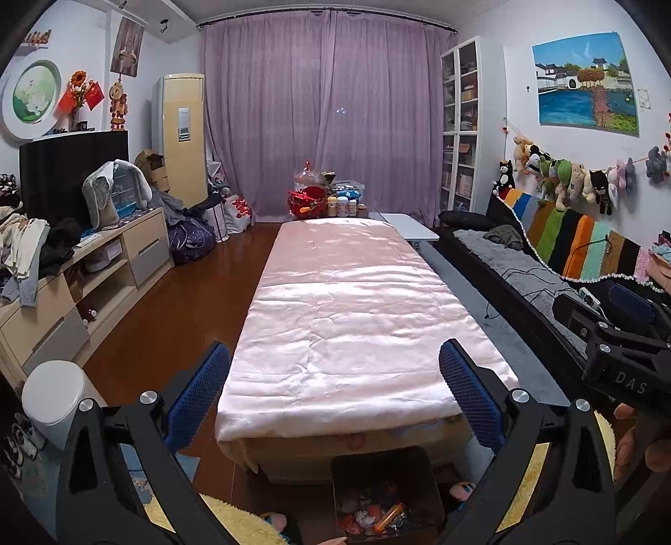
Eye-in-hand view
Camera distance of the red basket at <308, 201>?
1.32m
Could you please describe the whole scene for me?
This is a lived-in room with a long surface covered in shiny pale pink cloth in the middle and closed purple curtains behind it. A cluttered cabinet with a dark screen stands on the left, while a dark couch with a striped blanket and a row of plush toys is on the right. Black gripper parts with blue pads are visible in the foreground.
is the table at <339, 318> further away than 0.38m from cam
Yep
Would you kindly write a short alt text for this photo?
A cluttered living room with a pink-covered table, purple curtains and black gripper parts in the foreground.
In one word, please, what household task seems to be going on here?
Tidying
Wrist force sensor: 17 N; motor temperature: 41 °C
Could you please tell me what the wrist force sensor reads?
The wrist force sensor reads 17 N.
